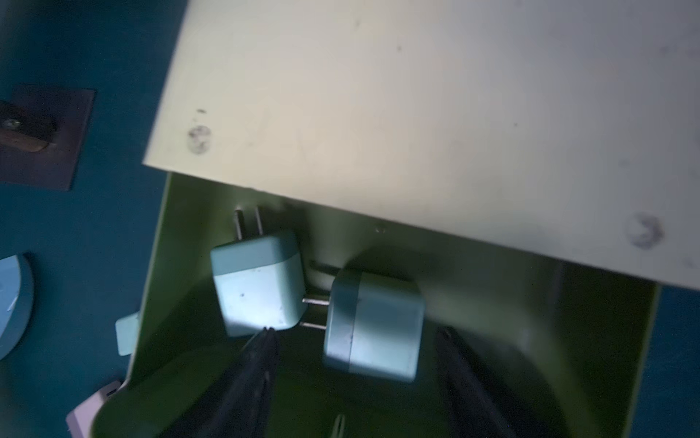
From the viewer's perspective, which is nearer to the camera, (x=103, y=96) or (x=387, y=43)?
(x=387, y=43)

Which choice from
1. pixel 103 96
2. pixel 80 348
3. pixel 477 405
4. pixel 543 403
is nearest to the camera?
pixel 477 405

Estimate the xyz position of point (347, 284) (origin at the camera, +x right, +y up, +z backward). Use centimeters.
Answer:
(0.0, -3.4, -12.5)

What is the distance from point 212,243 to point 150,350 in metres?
0.053

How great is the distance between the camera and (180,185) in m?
0.114

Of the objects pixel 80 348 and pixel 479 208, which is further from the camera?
pixel 80 348

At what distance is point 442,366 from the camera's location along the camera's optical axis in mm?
95

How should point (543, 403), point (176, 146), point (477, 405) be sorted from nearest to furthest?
point (477, 405) → point (176, 146) → point (543, 403)

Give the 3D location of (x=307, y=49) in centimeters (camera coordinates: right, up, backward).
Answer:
(-1.5, 5.7, -9.2)

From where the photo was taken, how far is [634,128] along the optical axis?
0.078 meters

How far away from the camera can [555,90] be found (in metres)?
0.082

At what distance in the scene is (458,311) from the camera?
0.138 metres

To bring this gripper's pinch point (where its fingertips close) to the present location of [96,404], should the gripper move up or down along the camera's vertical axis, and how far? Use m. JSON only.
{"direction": "down", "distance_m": 0.153}

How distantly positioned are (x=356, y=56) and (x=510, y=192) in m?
0.070

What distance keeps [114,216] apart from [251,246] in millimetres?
340

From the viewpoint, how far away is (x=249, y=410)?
77 mm

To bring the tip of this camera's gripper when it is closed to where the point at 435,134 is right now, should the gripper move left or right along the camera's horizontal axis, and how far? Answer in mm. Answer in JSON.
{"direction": "right", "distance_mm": 25}

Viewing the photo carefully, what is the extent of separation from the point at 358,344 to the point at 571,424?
101 mm

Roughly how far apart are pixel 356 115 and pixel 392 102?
1.3 centimetres

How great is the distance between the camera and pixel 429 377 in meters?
0.137

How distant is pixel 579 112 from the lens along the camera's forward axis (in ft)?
0.265

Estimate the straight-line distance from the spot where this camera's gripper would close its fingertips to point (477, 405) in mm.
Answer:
40

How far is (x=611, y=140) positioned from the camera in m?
0.079

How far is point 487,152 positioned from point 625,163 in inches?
1.65

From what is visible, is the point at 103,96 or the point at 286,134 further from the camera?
the point at 103,96

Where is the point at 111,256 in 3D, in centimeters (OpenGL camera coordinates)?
(-31.6, -5.5, -32.7)

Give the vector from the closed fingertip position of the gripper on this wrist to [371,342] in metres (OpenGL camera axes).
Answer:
(0.006, -0.008, -0.025)
